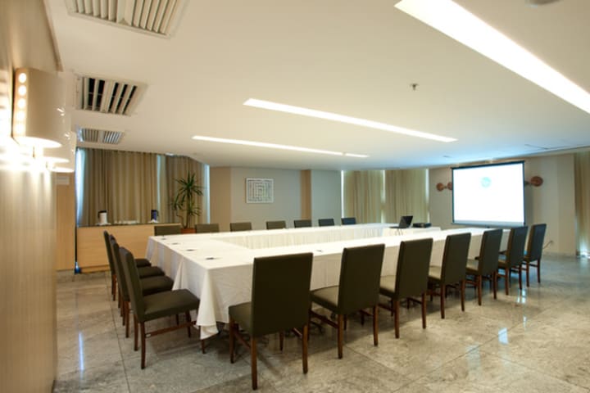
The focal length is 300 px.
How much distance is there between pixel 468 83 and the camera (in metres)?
2.73

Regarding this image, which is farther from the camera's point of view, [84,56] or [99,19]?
[84,56]

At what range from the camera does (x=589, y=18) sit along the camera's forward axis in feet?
5.73

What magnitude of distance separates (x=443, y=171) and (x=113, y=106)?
8882mm

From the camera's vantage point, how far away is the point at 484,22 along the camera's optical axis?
5.98 ft

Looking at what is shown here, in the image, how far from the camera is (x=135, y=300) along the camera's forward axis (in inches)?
94.7

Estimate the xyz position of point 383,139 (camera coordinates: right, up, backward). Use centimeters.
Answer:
(153, 98, -518)

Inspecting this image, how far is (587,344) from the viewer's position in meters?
2.76

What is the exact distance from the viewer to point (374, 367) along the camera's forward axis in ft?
7.96

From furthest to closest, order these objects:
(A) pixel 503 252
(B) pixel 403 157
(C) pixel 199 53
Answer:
(B) pixel 403 157 > (A) pixel 503 252 > (C) pixel 199 53

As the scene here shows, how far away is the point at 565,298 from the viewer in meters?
4.02

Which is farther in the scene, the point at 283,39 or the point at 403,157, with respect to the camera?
the point at 403,157

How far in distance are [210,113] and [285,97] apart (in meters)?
1.05

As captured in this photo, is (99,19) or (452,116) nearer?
(99,19)

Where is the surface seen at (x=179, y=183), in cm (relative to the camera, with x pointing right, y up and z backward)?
(-302, 33, -790)

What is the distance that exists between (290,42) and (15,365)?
2127mm

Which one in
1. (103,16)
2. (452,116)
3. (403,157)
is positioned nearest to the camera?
(103,16)

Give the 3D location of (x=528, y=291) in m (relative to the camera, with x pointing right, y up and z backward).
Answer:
(3.39, -1.38, -4.36)

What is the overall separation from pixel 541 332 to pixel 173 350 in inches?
140

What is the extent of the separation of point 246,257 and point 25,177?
1.92 metres

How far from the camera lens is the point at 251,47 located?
2.07 metres

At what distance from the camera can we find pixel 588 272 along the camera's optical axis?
213 inches

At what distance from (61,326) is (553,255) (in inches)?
370
